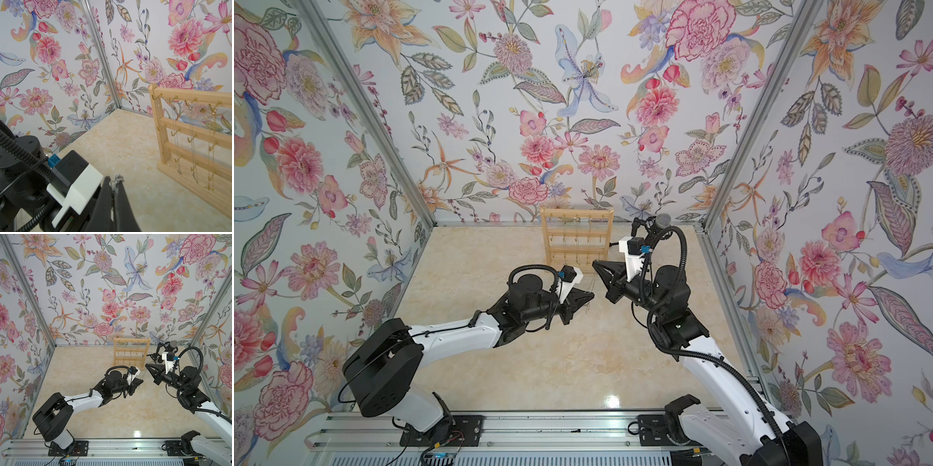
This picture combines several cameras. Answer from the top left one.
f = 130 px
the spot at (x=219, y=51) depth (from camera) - 15.9 inches
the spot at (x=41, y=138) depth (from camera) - 28.4 inches
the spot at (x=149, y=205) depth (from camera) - 15.3 inches
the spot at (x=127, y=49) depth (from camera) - 26.6 inches
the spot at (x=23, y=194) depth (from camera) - 6.0 inches
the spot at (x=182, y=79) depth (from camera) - 21.2 inches
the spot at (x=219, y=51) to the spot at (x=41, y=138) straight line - 33.9 inches
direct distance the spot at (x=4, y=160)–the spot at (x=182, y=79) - 23.2 inches
